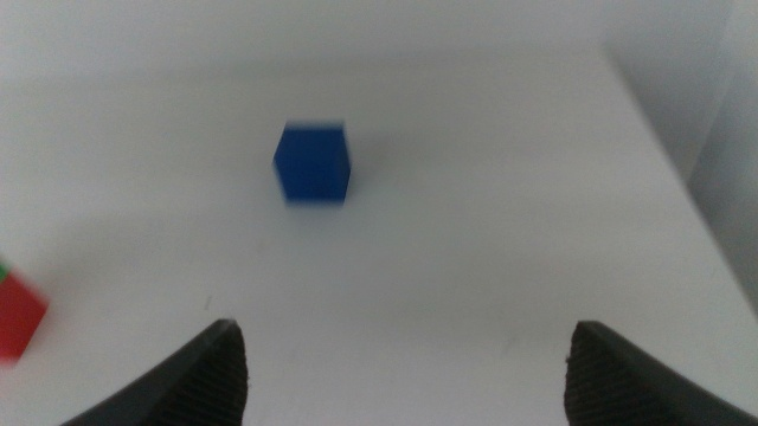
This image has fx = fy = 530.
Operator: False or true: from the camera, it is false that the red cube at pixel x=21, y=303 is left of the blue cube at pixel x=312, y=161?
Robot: false
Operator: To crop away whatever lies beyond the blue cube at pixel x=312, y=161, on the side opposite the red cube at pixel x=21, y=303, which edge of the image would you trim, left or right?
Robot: right
